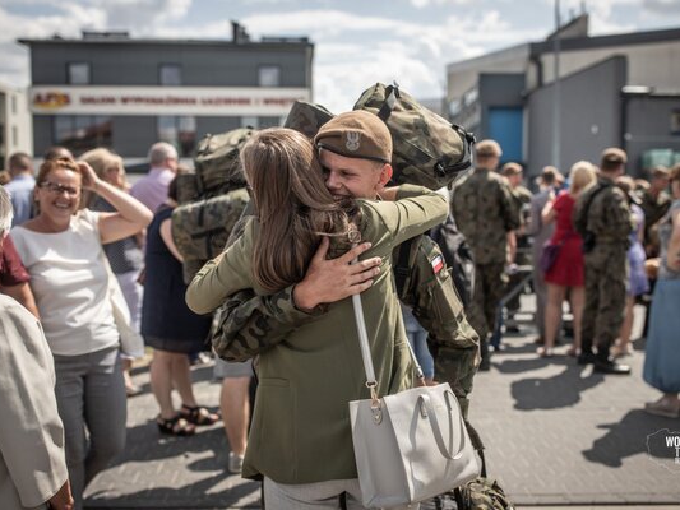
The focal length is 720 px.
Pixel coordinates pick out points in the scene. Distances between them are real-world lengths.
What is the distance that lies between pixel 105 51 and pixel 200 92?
19.7ft

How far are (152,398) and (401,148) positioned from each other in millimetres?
4828

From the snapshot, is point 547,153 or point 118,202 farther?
point 547,153

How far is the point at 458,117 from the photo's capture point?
50.2 meters

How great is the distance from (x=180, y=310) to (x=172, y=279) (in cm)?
23

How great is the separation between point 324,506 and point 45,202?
2.39 meters

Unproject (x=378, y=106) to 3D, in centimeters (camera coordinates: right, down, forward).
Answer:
(15, -59, 283)

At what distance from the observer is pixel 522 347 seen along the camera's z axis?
8921mm

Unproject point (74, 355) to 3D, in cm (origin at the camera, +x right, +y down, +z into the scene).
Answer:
(-132, 50, 363)

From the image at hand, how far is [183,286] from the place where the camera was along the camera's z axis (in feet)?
17.7

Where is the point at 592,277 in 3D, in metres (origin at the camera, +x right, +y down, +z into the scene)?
(2.71, 0.24, 7.65)

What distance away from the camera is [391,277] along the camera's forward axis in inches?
89.3

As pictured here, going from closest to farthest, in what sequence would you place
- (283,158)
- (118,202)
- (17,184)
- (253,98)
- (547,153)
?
(283,158) < (118,202) < (17,184) < (547,153) < (253,98)

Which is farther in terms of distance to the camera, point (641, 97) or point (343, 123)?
point (641, 97)

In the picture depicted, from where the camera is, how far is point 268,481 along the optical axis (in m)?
2.23

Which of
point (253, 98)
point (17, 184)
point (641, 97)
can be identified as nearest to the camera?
point (17, 184)

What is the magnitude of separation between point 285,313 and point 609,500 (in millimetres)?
3157

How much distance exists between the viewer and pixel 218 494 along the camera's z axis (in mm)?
4548

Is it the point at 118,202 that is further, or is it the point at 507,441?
the point at 507,441

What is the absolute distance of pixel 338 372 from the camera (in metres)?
2.07

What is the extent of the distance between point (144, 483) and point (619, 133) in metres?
26.4

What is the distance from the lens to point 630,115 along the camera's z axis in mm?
27464

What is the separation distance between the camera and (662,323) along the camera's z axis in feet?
18.7
